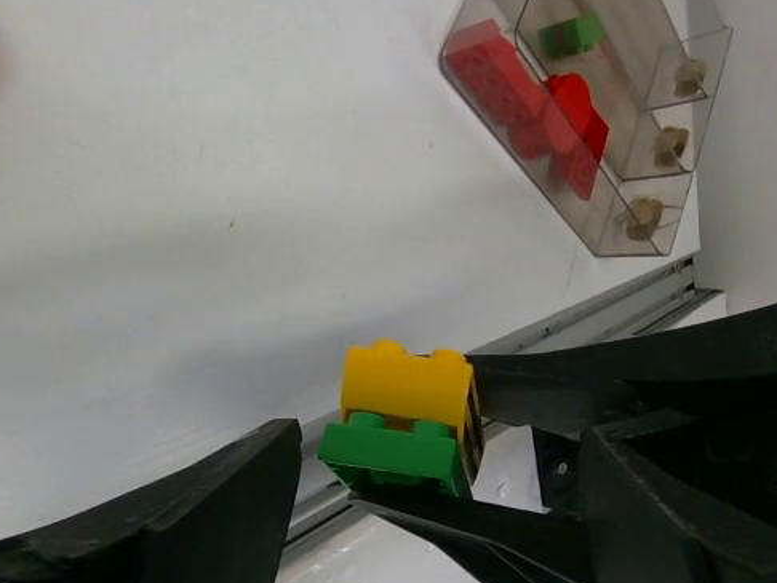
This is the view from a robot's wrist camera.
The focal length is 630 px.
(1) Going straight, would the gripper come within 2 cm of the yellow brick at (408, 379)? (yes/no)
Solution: yes
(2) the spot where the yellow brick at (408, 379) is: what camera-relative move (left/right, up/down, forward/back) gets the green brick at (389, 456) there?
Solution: right: 0.4 cm, up: 1.8 cm and forward: 0.4 cm
